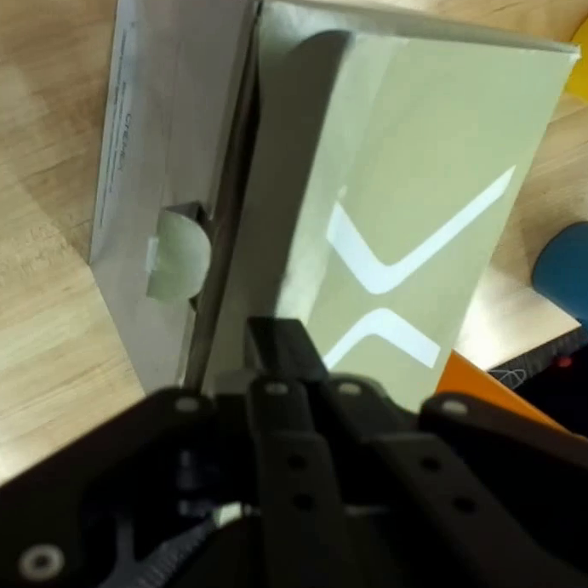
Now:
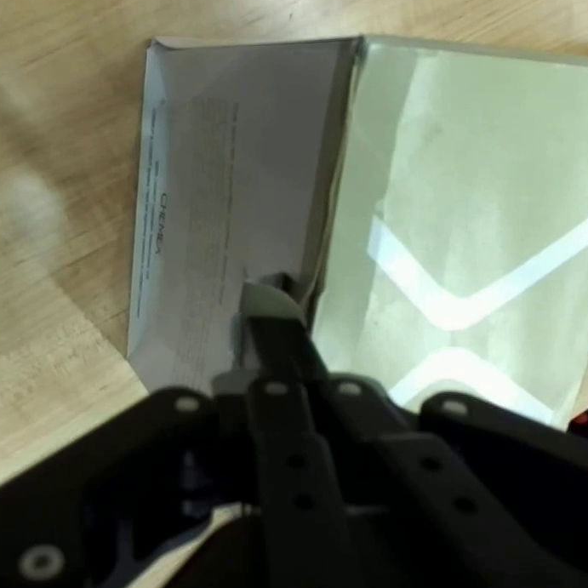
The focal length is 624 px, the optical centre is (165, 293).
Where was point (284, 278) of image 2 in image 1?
[198, 208]
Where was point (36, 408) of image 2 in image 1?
[3, 301]
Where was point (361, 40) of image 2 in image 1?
[261, 0]
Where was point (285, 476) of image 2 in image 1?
on the gripper
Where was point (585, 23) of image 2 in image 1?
out of view
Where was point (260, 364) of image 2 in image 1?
on the gripper
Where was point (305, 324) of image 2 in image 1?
moved
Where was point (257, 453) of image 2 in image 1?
on the gripper
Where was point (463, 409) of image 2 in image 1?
on the gripper
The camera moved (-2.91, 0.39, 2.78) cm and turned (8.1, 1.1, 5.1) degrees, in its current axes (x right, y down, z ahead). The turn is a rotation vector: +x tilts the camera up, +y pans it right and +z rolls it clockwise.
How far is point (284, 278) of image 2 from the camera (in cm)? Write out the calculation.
Match in image 1: (198, 208)
Lens distortion: small
Without the rotation = (198, 208) rotated by (-8.1, -1.1, -5.1) degrees = (182, 295)
Shift in x = 182 - 284 = -102 px
Pixels from centre = 182 - 165 = 17 px
Depth = (focal length * move right - pixels from centre * move ahead) / shift = (624 * (-2.91) - 17 * 2.78) / (-102) = (-1815.84 - 47.26) / (-102) = -1863.1 / (-102) = 18.3 cm
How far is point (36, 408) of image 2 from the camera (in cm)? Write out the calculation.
Match in image 1: (3, 301)
Lens distortion: small
Without the rotation = (3, 301) rotated by (-8.1, -1.1, -5.1) degrees = (-7, 405)
Shift in x = -7 - 36 = -43 px
Pixels from centre = -7 - 165 = -172 px
Depth = (focal length * move right - pixels from centre * move ahead) / shift = (624 * (-2.91) - (-172) * 2.78) / (-43) = (-1815.84 - (-478.16)) / (-43) = -1337.68 / (-43) = 31.1 cm
